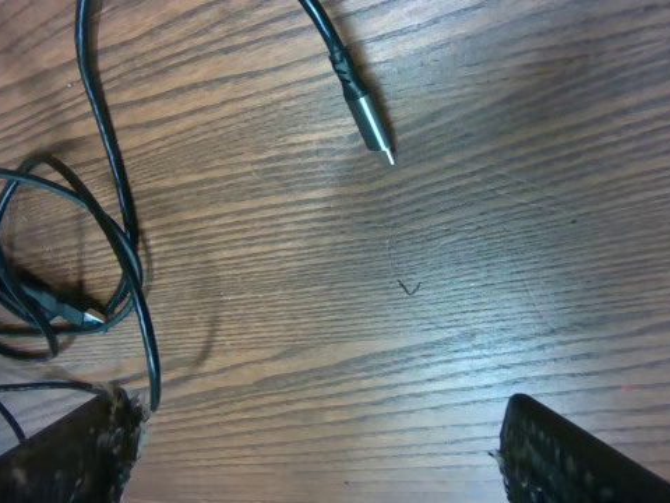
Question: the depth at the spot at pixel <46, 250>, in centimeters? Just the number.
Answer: 24.6

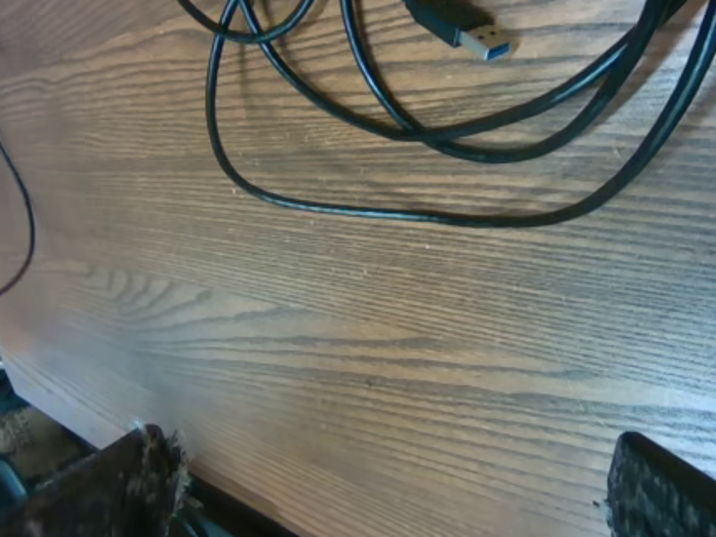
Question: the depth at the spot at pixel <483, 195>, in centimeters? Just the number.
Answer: 21.1

